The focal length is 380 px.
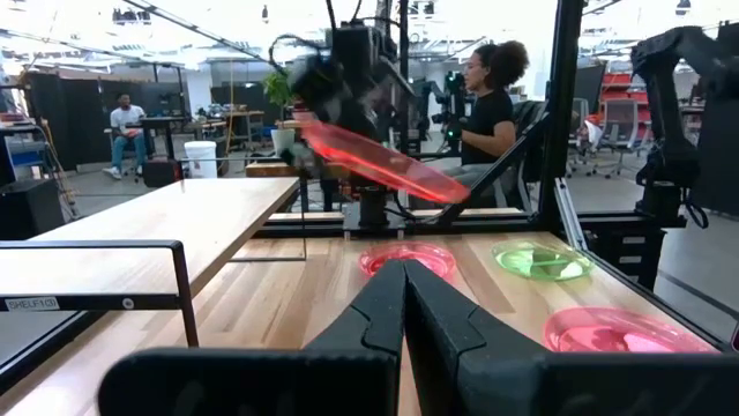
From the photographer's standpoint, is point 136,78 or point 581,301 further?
point 136,78

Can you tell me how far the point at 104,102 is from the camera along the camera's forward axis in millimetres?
4489

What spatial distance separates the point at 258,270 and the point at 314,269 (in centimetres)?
9.8

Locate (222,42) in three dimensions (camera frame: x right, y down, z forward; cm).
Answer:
(-178.8, -201.0, 442.6)

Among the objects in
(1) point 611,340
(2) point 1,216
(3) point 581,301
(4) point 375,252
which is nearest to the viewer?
(1) point 611,340

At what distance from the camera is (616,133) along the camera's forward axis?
15.670 ft

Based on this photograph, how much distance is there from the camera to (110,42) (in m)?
4.41

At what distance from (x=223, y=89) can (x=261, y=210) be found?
15.592 feet

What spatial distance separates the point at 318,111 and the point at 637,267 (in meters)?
0.74

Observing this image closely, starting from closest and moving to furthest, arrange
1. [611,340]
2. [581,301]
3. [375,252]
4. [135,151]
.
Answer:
[611,340] < [581,301] < [375,252] < [135,151]

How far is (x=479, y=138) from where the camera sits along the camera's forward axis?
171.5 centimetres

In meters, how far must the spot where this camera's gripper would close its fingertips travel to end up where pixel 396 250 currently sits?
0.59

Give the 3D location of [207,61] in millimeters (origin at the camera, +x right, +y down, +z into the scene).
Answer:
(-2012, -1816, 4528)

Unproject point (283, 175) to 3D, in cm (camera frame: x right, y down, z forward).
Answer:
(-40.9, -16.4, 172.4)

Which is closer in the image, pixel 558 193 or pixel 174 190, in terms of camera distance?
pixel 174 190

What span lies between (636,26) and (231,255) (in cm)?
553.9

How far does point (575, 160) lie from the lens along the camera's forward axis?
15.134ft

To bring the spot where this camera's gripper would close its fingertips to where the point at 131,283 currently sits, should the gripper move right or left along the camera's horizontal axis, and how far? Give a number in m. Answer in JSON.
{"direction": "left", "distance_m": 0.179}

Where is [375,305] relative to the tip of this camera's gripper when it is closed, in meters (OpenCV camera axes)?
(-0.009, 0.000, -0.036)

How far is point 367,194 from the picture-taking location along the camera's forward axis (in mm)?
766

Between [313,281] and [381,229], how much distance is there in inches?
8.48

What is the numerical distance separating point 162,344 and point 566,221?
27.75 inches

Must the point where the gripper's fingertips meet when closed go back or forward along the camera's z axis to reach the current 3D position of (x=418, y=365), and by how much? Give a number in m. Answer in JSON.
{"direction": "back", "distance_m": 0.027}

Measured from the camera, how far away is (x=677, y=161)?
72.0 centimetres

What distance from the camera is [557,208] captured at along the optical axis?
760mm

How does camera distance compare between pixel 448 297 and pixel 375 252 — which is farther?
pixel 375 252

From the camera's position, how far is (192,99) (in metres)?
4.59
